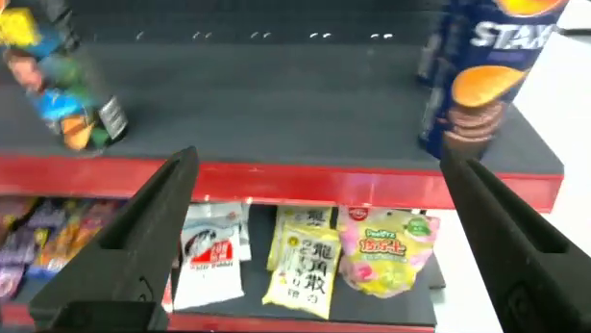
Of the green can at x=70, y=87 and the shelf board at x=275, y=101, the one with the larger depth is the shelf board.
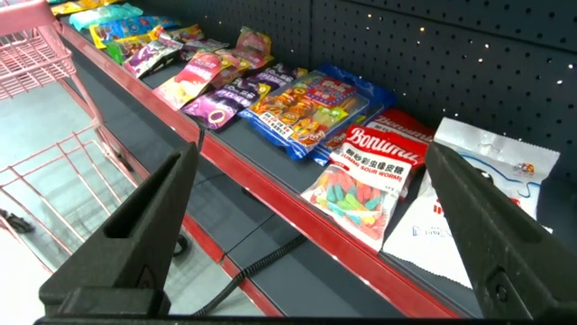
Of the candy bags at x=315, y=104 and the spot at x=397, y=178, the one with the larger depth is the candy bags at x=315, y=104.
